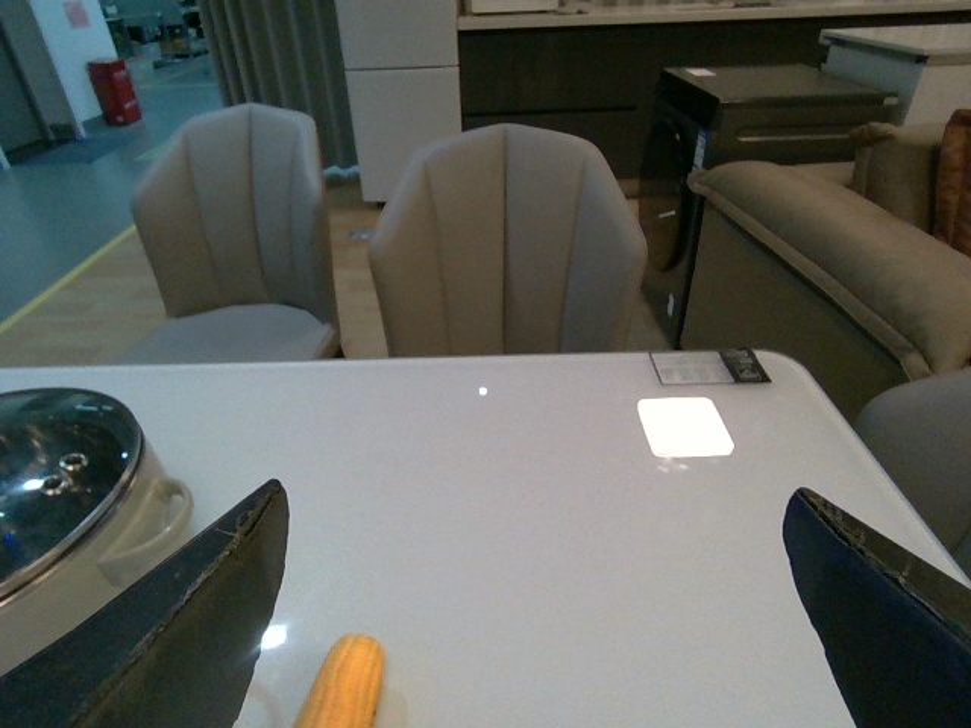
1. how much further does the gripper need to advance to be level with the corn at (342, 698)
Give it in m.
0.144 meters
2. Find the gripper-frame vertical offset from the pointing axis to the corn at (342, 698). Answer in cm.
Down by 29.2 centimeters
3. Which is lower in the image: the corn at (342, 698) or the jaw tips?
The corn at (342, 698)
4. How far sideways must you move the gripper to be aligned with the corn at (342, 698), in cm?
Left by 9.7 centimeters
